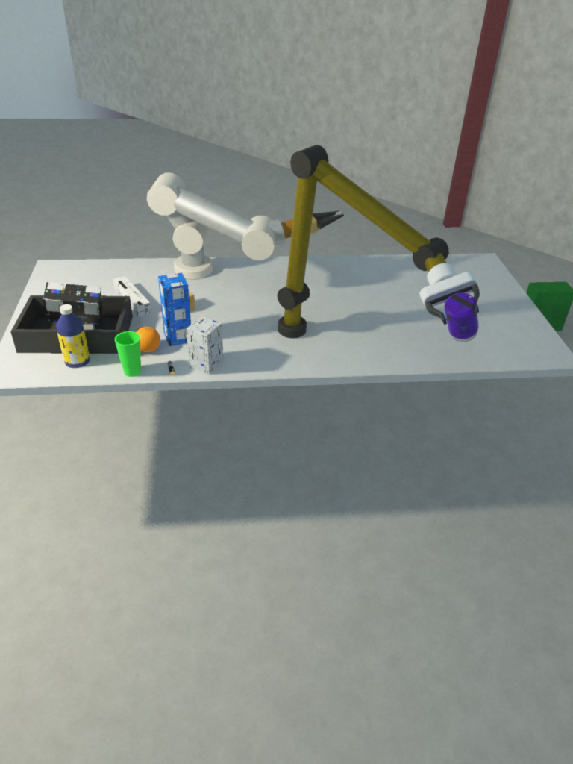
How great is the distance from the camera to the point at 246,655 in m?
1.77

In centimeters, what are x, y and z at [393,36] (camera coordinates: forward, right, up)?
(383.6, 65.5, 211.2)

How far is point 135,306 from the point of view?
1.96m

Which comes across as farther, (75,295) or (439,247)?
(75,295)

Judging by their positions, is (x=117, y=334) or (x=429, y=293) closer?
(x=429, y=293)

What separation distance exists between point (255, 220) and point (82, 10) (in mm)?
4867

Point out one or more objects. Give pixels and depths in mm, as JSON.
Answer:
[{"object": "box", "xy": [134, 294], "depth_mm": 2000}, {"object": "cup", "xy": [129, 352], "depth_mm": 1673}]

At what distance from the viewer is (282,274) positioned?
2221 millimetres

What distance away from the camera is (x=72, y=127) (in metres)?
5.48

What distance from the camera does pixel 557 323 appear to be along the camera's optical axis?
311.7cm

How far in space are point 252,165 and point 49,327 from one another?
3.37 meters

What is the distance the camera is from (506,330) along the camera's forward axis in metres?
1.98

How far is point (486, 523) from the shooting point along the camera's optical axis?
217.0cm

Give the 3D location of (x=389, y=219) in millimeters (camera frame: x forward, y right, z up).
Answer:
(1600, 262, 414)

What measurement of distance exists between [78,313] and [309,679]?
121.9 cm

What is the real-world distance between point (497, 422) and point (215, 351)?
4.537ft

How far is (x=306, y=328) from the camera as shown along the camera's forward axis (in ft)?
6.31

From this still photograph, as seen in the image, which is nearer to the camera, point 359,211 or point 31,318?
point 359,211
